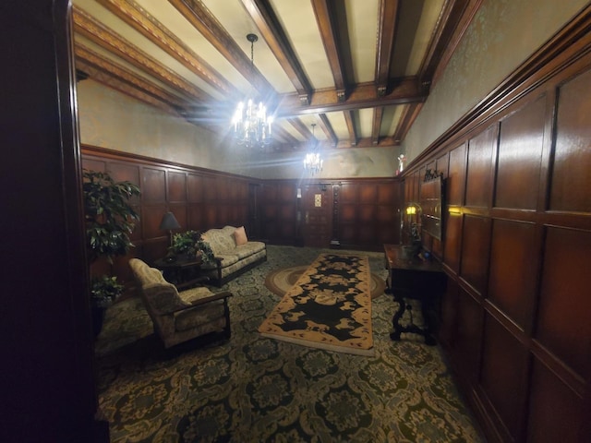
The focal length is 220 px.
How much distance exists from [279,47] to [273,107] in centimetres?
128

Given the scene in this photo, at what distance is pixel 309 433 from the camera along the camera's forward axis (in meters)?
1.52

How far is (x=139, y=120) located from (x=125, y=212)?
187 cm

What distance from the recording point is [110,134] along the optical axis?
322 centimetres

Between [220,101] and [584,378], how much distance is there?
464 cm

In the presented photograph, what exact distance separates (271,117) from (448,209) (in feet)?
8.08

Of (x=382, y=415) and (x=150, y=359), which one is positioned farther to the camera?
(x=150, y=359)

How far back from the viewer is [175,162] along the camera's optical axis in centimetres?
421

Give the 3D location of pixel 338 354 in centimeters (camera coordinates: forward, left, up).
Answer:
(226, -43, -134)

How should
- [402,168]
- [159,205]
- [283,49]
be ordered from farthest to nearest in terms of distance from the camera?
1. [402,168]
2. [159,205]
3. [283,49]

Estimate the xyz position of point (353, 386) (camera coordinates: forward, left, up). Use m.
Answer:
(1.88, -0.48, -1.38)

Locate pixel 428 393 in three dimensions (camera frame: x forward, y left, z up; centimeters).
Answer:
(182, -108, -140)

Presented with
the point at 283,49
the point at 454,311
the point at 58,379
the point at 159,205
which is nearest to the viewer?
the point at 58,379

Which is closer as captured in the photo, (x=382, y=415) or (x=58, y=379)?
(x=58, y=379)

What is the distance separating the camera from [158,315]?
2055 millimetres

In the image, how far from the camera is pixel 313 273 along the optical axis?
4.59m

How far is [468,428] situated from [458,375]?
43 centimetres

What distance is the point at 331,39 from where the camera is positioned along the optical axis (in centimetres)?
232

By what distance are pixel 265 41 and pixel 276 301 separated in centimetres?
330

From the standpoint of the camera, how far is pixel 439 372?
2037 millimetres

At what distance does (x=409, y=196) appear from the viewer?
4.52 metres

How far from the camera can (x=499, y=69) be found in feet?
5.07

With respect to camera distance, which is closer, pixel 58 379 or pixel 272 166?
pixel 58 379
